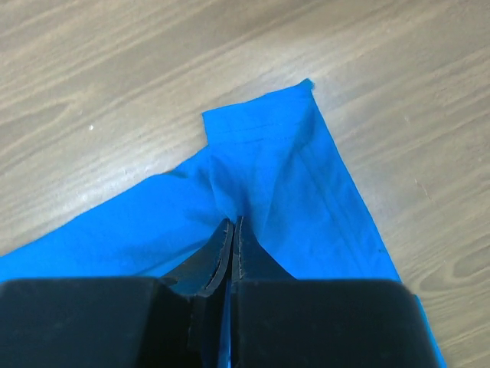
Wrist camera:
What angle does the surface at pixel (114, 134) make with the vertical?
90 deg
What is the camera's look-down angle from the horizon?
84 deg
